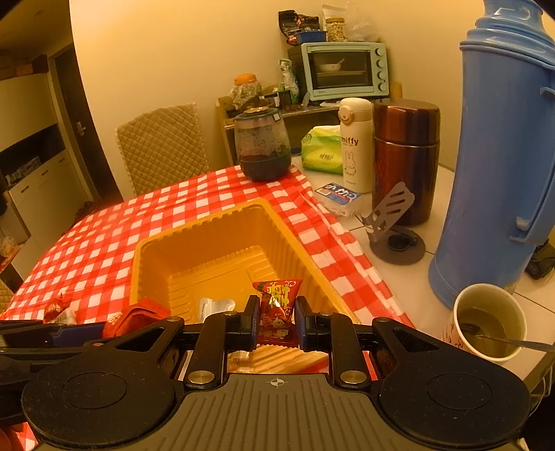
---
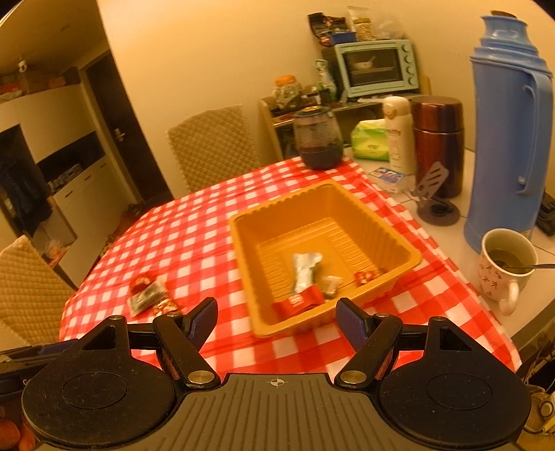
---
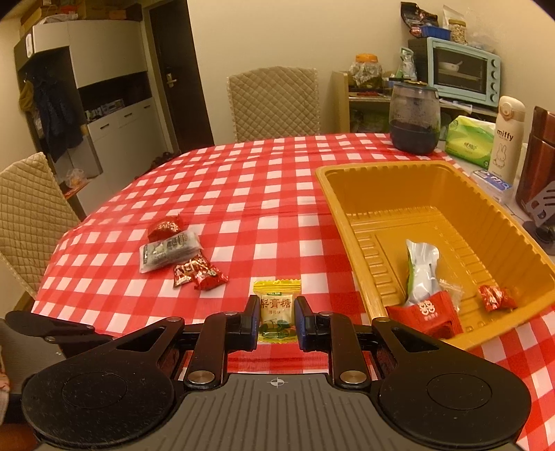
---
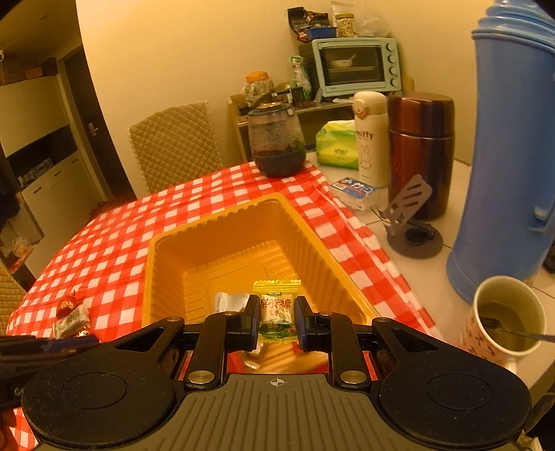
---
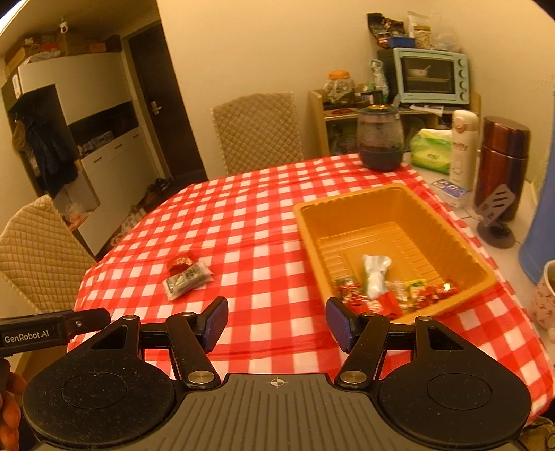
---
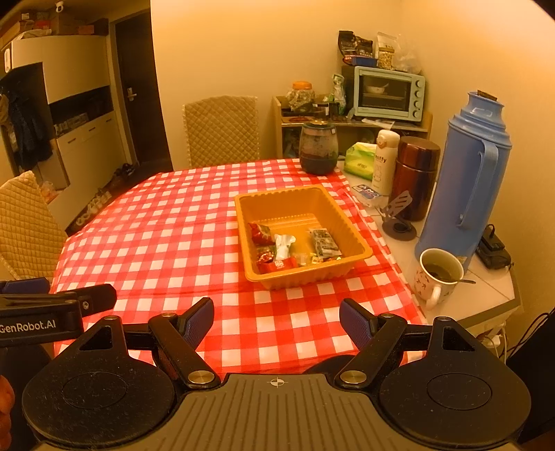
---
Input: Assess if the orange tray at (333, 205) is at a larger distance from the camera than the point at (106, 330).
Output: Yes.
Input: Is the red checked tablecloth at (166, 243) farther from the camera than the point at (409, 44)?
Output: No.
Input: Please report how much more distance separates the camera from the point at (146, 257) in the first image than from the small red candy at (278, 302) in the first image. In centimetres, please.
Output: About 20.9 centimeters further away.
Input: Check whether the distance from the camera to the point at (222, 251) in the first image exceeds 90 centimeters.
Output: No.
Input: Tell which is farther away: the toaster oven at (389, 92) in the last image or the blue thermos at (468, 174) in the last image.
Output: The more distant is the toaster oven.
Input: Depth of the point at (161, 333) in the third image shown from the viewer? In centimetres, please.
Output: Somewhere near 8.1 centimeters.
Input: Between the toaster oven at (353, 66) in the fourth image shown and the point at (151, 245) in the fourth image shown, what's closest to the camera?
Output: That would be the point at (151, 245) in the fourth image shown.
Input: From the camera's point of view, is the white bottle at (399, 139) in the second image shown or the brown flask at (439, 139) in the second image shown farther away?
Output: Probably the white bottle.
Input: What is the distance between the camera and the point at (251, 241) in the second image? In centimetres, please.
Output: It's about 47.5 centimeters away.
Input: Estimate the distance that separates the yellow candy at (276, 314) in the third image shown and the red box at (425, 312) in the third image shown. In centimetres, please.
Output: My estimate is 12.2 centimeters.
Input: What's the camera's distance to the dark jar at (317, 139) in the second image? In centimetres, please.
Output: Depth: 62.1 centimeters.
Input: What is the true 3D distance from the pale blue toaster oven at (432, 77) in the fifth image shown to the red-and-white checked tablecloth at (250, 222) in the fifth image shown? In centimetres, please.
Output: Roughly 122.5 centimeters in a straight line.
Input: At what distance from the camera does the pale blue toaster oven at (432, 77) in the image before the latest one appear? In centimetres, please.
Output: The depth is 94.6 centimeters.
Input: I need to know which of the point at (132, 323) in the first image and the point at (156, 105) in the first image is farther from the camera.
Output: The point at (156, 105) in the first image lies farther out.
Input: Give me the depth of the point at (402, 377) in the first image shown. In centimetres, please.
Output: 5.4 centimeters.
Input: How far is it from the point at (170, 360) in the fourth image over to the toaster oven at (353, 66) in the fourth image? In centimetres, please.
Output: Estimated: 133.4 centimeters.
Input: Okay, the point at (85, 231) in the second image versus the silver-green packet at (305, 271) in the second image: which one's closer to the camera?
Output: It looks like the silver-green packet at (305, 271) in the second image is nearer.
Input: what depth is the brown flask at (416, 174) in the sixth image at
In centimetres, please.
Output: I'd estimate 52.8 centimeters.
